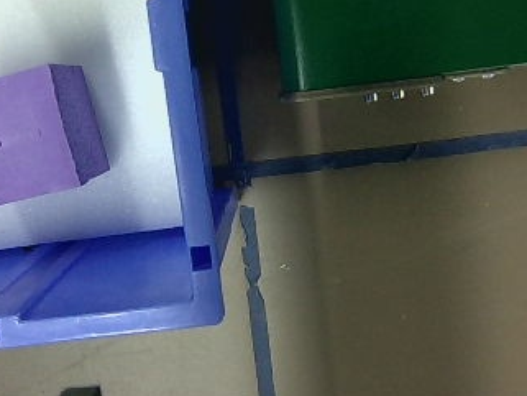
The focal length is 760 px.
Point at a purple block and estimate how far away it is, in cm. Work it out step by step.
Position in the image: (22, 132)
Endpoints: (5, 75), (37, 194)
Apparent size = √((37 − 5)² + (194 − 75)²) = 123 px
Real size ≈ 5.9 cm
Depth = focal length × real size ÷ apparent size = 760 × 5.9 ÷ 123 = 36.5 cm
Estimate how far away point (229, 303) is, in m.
0.467
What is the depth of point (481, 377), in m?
0.468
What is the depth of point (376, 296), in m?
0.464
